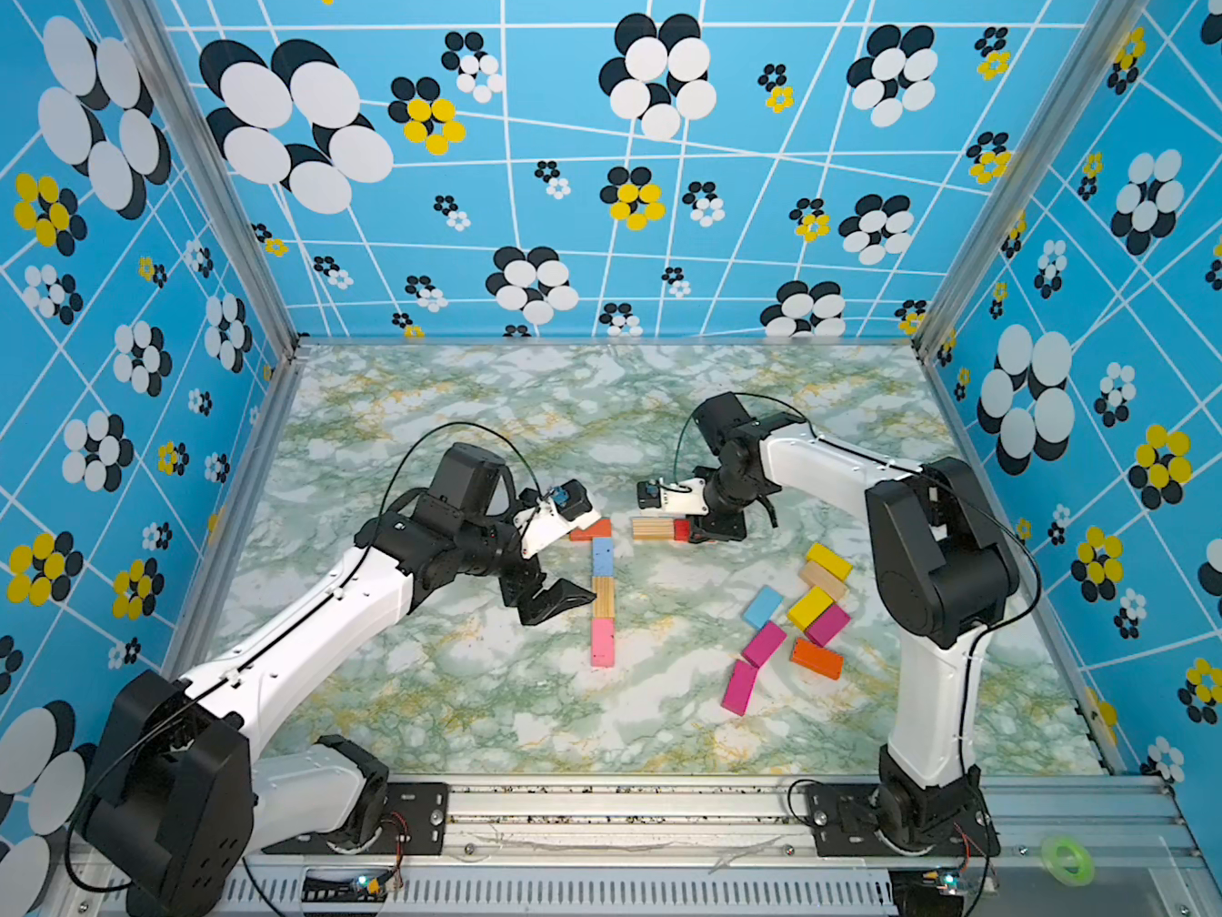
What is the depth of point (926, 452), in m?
1.070
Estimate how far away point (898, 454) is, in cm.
107.1
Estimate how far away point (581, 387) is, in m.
1.165
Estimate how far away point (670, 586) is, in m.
0.935
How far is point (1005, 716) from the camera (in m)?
0.821
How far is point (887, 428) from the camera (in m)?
1.102
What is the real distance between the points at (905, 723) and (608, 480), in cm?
51.4
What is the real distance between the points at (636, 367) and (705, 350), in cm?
13.5
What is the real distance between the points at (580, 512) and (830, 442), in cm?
26.1
